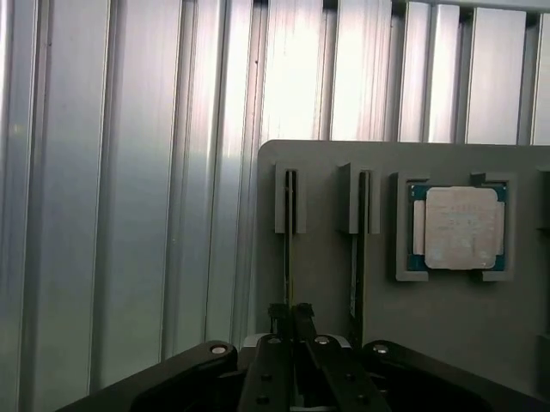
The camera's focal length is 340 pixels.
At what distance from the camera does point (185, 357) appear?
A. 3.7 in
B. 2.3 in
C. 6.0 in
A.
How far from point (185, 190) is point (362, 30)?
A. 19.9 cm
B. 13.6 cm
B.
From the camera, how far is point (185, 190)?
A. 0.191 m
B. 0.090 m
A.
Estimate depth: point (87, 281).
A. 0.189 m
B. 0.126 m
A.
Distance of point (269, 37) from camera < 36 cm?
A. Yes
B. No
A.
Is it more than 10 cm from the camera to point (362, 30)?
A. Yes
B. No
A.
